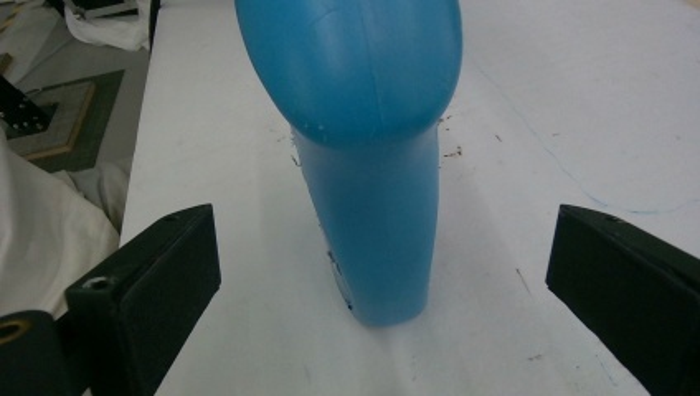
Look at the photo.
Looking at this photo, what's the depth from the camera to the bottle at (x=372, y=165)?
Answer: 3.4 inches.
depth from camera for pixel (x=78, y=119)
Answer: 54.8 inches.
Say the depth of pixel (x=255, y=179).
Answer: 10.4 inches.
